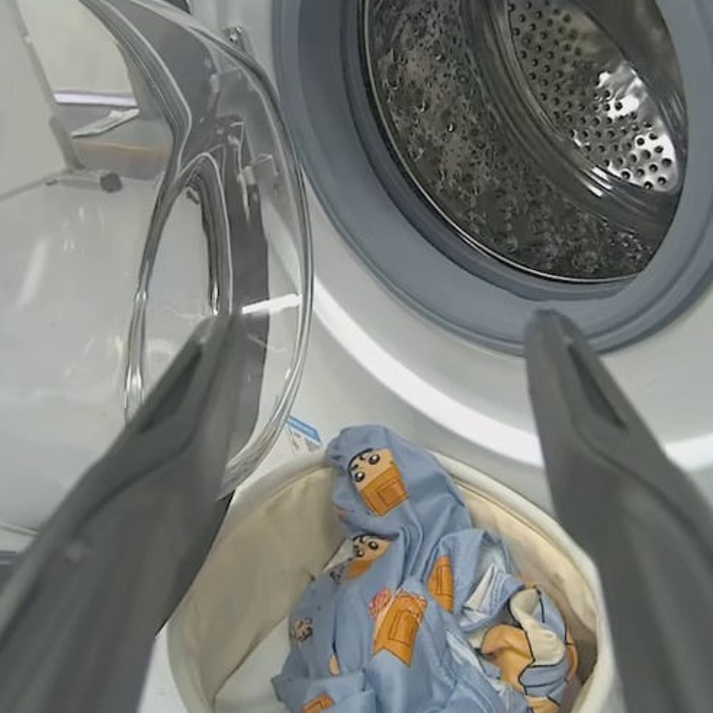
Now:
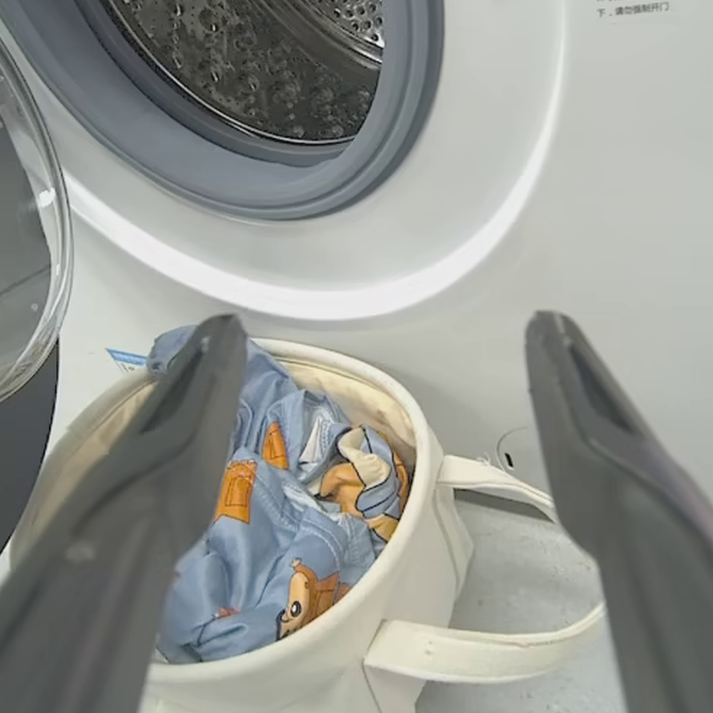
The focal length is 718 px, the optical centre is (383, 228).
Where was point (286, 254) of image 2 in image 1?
[490, 380]
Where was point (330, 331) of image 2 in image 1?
[522, 473]
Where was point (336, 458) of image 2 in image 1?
[506, 618]
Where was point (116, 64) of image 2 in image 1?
[368, 158]
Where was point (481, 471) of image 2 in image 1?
hidden
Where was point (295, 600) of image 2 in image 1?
out of view
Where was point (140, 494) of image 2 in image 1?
on the gripper
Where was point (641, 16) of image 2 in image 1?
out of view
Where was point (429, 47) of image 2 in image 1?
out of view
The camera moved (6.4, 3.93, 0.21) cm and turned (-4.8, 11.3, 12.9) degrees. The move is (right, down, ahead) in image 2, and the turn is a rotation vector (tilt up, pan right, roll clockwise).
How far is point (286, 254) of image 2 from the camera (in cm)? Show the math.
Same point in image 1: (490, 380)
Lens distortion: small
Without the rotation = (490, 380) rotated by (4.8, -11.3, -12.9) degrees = (372, 306)
Shift in x = 372 - 286 = 86 px
Pixels from centre = 372 - 383 = -11 px
Depth = (focal length * move right - pixels from centre * move ahead) / shift = (718 * 6.4 - (-11) * 0.21) / 86 = (4595.2 - (-2.31)) / 86 = 4597.51 / 86 = 53.5 cm
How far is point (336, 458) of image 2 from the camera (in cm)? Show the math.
Same point in image 1: (506, 618)
Lens distortion: small
Without the rotation = (506, 618) rotated by (4.8, -11.3, -12.9) degrees = (434, 516)
Shift in x = 434 - 336 = 98 px
Pixels from centre = 434 - 383 = 51 px
Depth = (focal length * move right - pixels from centre * move ahead) / shift = (718 * 6.4 - 51 * 0.21) / 98 = (4595.2 - 10.71) / 98 = 4584.49 / 98 = 46.8 cm
